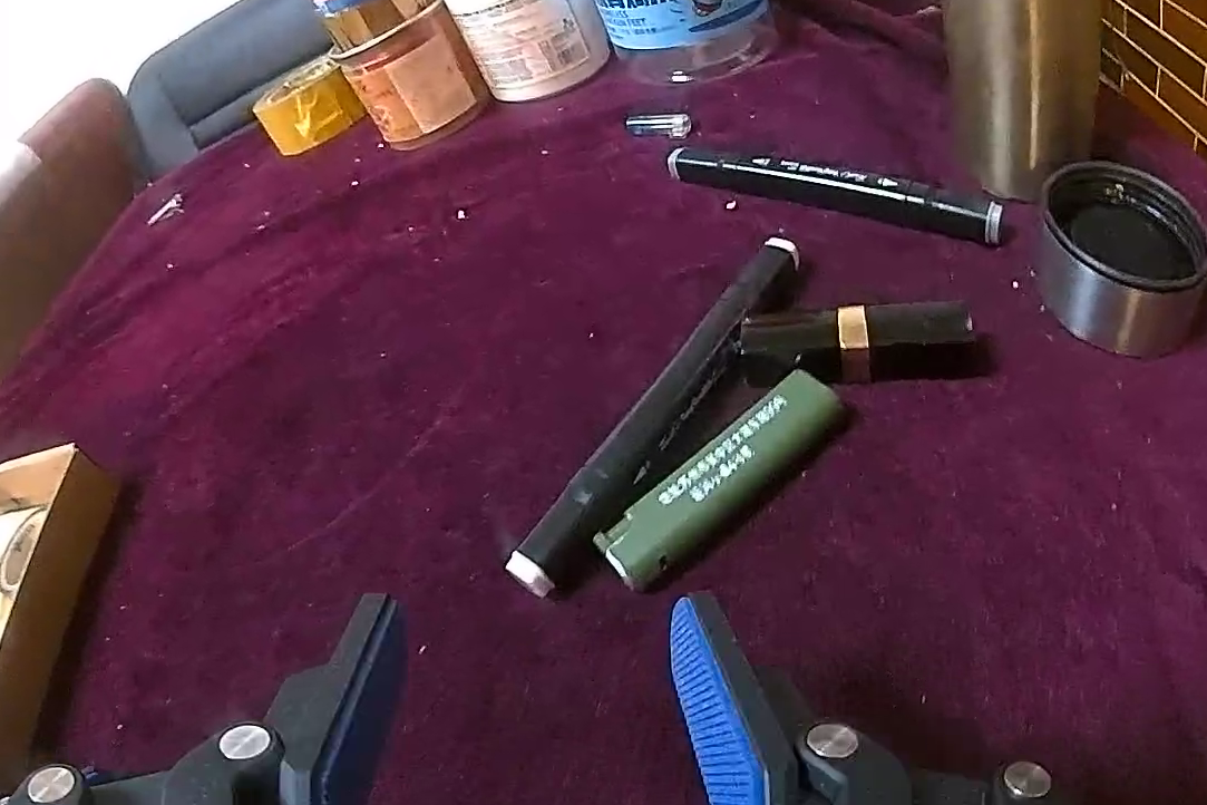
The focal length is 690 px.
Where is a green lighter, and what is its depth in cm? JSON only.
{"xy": [722, 482], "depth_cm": 17.8}
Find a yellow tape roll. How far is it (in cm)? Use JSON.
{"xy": [310, 114], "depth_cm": 50.3}
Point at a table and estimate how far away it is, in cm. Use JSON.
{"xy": [386, 351], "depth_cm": 29.7}
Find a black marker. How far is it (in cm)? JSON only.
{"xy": [661, 415], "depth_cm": 20.1}
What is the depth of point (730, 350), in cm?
21.2
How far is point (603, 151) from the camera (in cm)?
33.1
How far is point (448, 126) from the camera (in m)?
0.42
